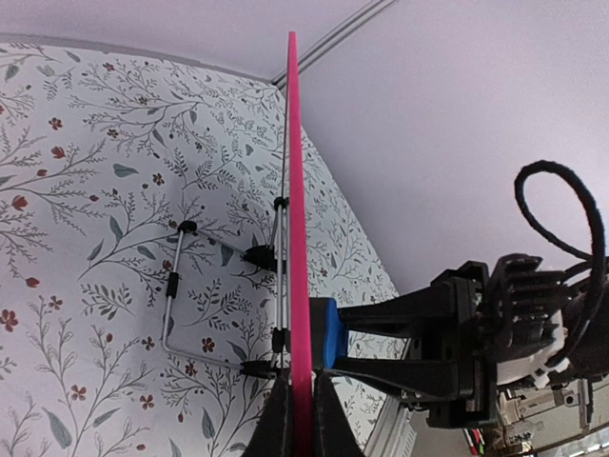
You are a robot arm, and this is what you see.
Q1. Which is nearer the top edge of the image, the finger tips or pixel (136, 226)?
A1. pixel (136, 226)

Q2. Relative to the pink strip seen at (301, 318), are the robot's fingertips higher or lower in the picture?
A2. lower

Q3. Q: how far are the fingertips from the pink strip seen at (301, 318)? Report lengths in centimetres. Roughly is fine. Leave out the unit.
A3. 2

